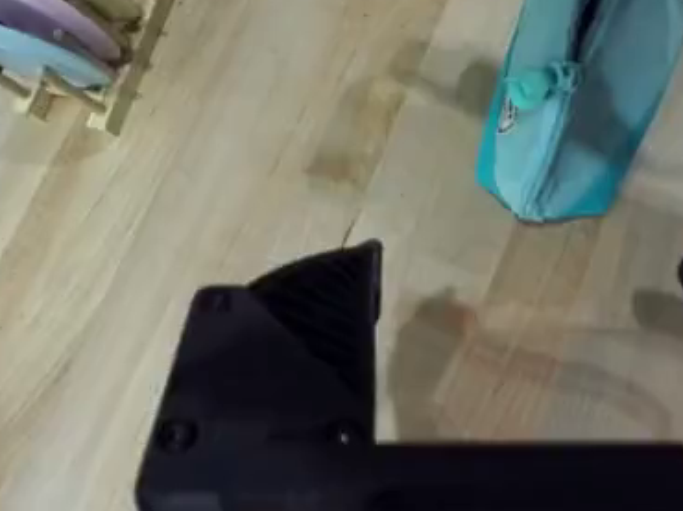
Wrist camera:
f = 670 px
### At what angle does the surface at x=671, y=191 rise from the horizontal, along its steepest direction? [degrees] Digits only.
0

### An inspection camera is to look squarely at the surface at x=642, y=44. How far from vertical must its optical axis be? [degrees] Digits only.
66

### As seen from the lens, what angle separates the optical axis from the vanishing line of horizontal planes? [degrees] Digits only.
68

